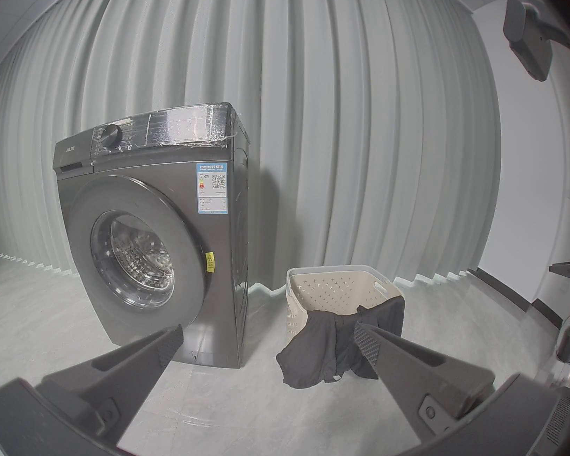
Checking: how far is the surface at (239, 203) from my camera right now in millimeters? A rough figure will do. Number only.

496

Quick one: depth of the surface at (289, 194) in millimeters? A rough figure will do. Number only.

938

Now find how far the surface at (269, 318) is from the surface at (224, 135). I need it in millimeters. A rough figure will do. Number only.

838

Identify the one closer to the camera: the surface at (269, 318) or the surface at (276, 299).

surface at (269, 318)

